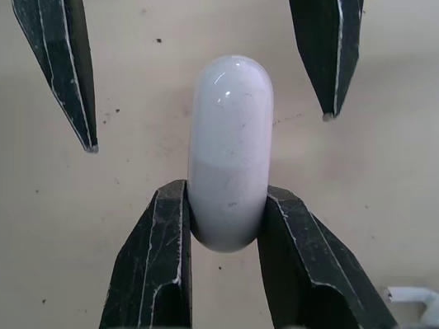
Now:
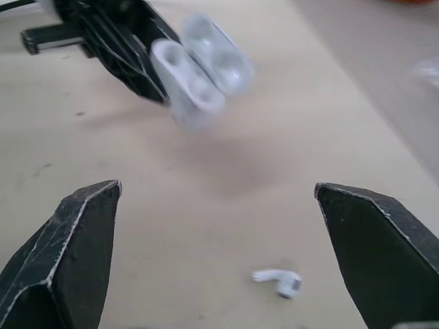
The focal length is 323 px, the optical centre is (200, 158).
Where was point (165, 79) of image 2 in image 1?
moved
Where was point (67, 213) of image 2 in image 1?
on the gripper
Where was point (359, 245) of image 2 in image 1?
on the gripper
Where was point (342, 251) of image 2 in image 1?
on the gripper
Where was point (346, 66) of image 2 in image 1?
out of view
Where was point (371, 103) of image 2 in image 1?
out of view
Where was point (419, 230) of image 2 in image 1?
on the gripper
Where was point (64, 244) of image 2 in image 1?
on the gripper
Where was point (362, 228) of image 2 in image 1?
on the gripper
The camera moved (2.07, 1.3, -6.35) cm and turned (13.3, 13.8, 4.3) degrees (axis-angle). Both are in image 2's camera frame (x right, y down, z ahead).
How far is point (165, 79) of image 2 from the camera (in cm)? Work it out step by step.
Match in image 1: it moved, so can't triangulate
Depth by eye ≈ 16.9 cm
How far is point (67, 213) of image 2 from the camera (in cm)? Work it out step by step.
Match in image 1: it moves with the camera, so can't triangulate
Depth by eye ≈ 7.1 cm
